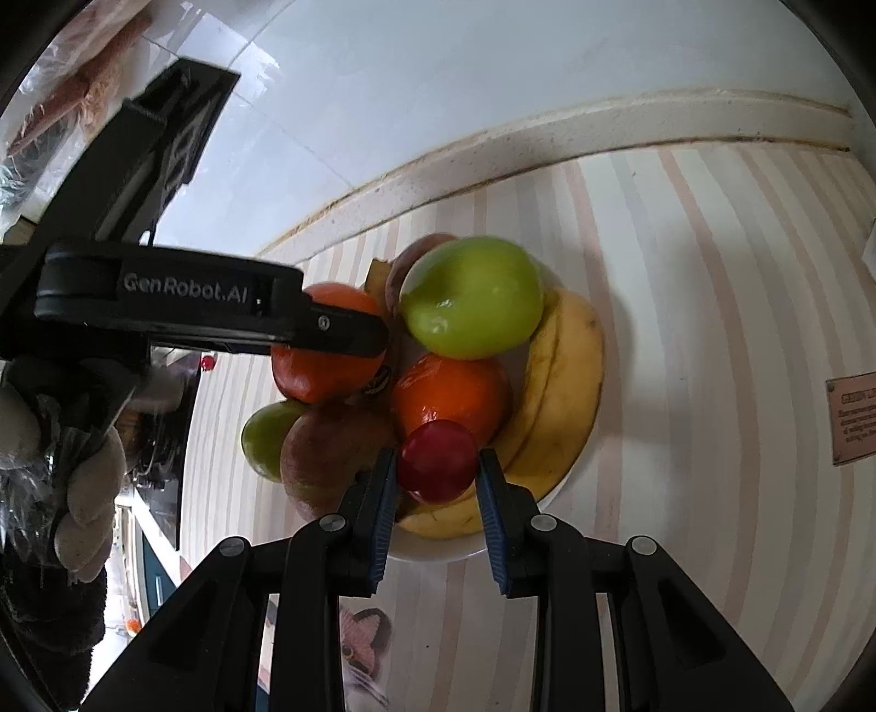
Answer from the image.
Grasp planning: width of the green apple @ (474,296) in metres? Use a full sentence.
=> The real-world width of the green apple @ (474,296) is close to 0.063 meters.
How long would a straight line from the banana @ (564,395) to the small red fruit @ (437,469) be in metres? Use a full sentence.
=> distance from the banana @ (564,395) to the small red fruit @ (437,469) is roughly 0.059 meters
open gripper how much for the small red fruit @ (437,469) in metres? Use a full sentence.
=> The small red fruit @ (437,469) measures 0.027 meters across.
the depth at the green apple @ (474,296) in metres? Use a full sentence.
=> Seen from the camera, the green apple @ (474,296) lies at a depth of 0.126 meters.
Along the viewing direction, how far away is the banana @ (564,395) in metres? Use a full sentence.
=> In this image, the depth of the banana @ (564,395) is roughly 0.128 meters.
I'd like the distance from the camera to the small red fruit @ (437,469). (Unit: metres) Use a full sentence.
=> Relative to the camera, the small red fruit @ (437,469) sits at a depth of 0.109 meters.
